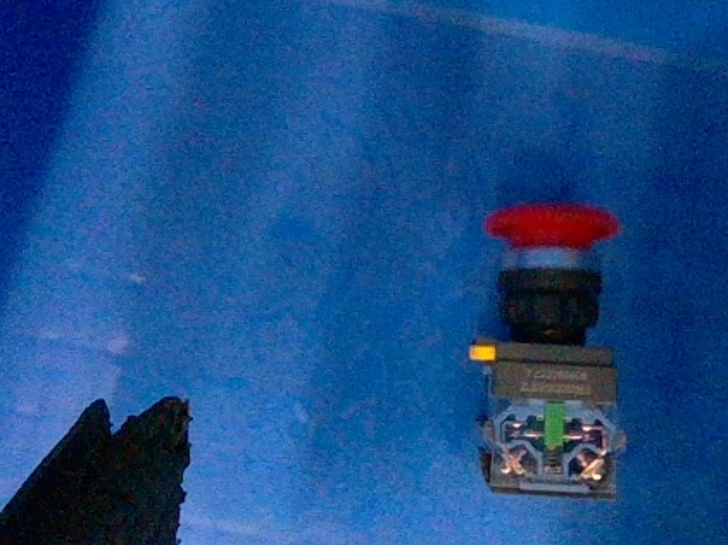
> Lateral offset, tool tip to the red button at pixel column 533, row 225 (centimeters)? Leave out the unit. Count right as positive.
2.6
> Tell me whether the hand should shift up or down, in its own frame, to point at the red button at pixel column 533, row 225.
down
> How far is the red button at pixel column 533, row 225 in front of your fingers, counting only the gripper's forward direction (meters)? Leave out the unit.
0.122
